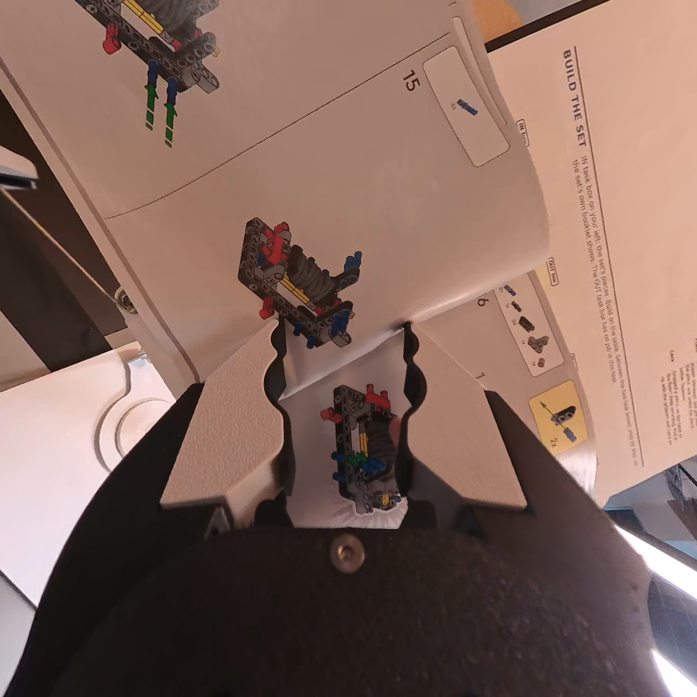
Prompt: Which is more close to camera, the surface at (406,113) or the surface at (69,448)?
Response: The surface at (406,113)

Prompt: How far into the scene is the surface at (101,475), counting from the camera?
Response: Approx. 23.7 cm

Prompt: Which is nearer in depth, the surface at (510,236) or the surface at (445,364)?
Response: The surface at (445,364)

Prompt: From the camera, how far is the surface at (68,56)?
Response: Approx. 12.7 cm

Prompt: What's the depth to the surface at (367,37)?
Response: Approx. 12.4 cm

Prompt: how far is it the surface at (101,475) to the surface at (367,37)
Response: Approx. 33.4 cm

